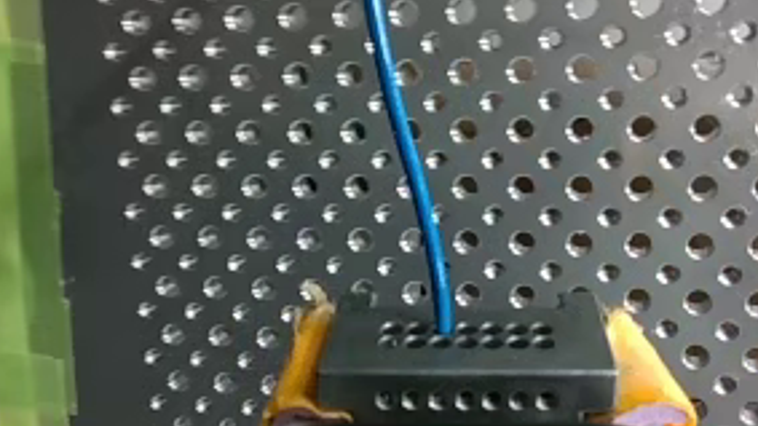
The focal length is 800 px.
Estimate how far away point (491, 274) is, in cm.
29.3
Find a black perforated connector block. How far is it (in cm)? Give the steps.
Position in the image: (523, 365)
Edges: (322, 357), (612, 357)
Span in the image = 612 − 322 = 290 px
True span ≈ 4.2 cm
Distance = focal length × true span ÷ span in the image = 800 × 4.2 ÷ 290 = 11.6 cm
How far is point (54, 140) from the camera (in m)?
0.312
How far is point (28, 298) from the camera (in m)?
0.332
